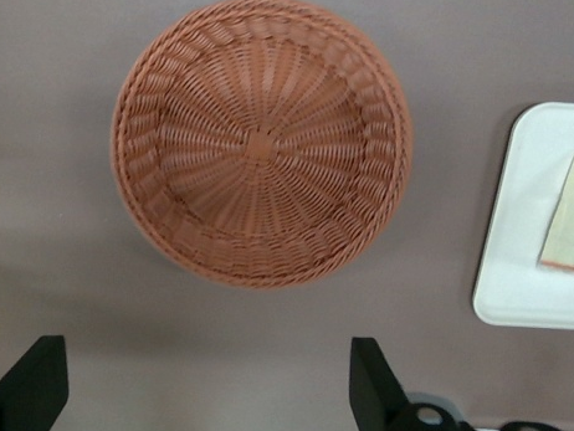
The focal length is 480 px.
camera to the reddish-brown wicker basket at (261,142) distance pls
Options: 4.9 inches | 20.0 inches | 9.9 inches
20.0 inches
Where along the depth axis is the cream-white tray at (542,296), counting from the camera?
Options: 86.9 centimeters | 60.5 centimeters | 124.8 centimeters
60.5 centimeters
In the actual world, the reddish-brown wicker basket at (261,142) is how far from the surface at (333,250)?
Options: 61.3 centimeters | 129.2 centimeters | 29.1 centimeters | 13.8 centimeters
13.8 centimeters
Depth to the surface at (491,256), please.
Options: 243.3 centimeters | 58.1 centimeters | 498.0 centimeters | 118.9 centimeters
58.1 centimeters
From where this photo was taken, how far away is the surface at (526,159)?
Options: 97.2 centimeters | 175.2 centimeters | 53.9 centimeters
53.9 centimeters
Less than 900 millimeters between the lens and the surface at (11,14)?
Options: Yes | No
Yes
